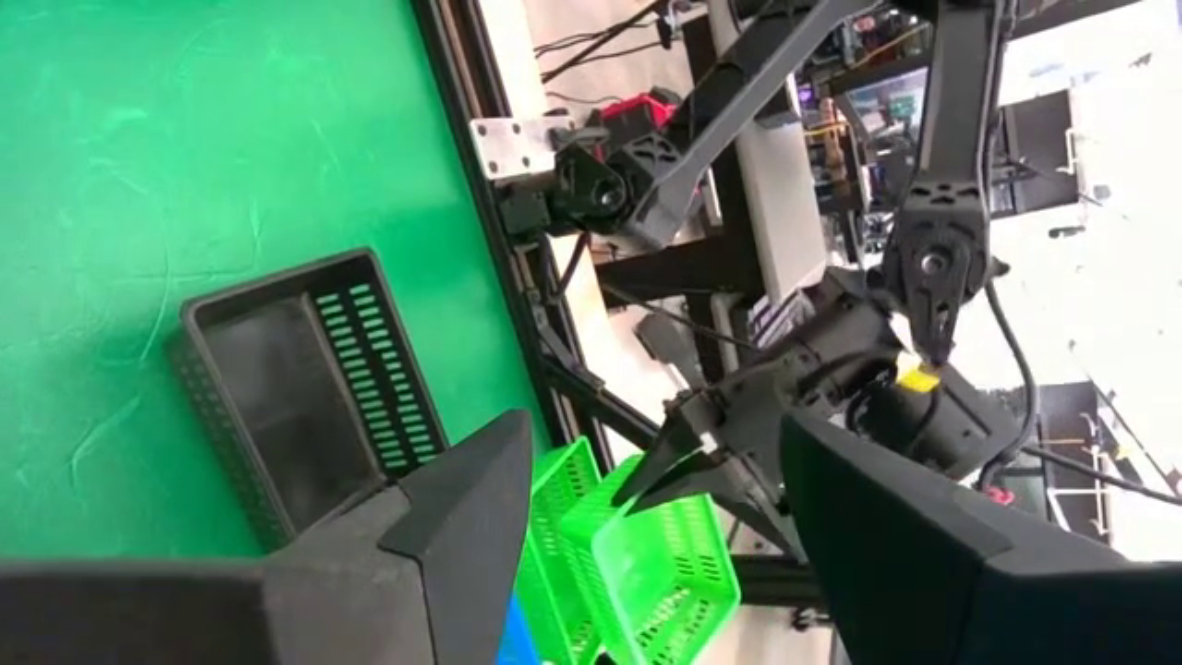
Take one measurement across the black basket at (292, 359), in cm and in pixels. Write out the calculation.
True size ≈ 10.7 cm
Edge pixels: (209, 432), (410, 352)
Size in pixels = sqrt((410 - 209)^2 + (432 - 352)^2) = 216 px
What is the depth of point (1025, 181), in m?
3.44
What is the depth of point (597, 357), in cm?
63.8
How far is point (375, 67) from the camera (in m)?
0.43
